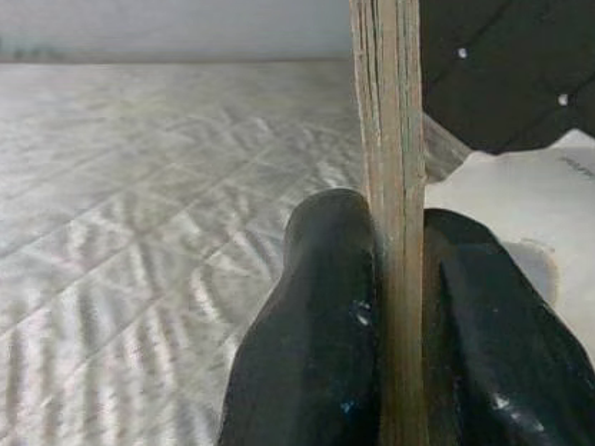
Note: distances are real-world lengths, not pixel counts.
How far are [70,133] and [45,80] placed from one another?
24.1 centimetres

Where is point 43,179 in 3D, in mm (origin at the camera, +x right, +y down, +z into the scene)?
(-360, -64, 866)

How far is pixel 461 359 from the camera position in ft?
0.211

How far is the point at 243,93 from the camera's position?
47.83 inches

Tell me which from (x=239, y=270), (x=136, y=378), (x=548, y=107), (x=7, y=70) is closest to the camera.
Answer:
(x=136, y=378)

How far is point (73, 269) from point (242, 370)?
0.690 m

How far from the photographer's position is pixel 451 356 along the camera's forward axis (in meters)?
0.067

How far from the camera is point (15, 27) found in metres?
1.203

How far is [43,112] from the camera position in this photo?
104.5 centimetres

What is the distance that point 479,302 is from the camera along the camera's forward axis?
69mm

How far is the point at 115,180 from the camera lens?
882 millimetres

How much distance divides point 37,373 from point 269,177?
0.462 meters

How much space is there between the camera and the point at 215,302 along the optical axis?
0.684 meters

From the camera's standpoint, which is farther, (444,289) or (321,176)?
(321,176)

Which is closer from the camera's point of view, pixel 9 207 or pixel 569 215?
pixel 569 215

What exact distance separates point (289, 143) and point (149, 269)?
0.410 m

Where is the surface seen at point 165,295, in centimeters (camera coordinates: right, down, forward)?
(-14.8, 8.1, 68.5)

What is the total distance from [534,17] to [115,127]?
73.5 centimetres

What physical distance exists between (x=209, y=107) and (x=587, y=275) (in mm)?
782

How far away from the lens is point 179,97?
3.800ft

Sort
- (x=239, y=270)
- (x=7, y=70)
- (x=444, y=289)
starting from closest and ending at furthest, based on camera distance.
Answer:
(x=444, y=289) < (x=239, y=270) < (x=7, y=70)

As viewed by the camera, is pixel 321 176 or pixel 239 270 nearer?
pixel 239 270

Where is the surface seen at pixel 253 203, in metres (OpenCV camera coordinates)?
(-0.062, -0.029, 0.869)
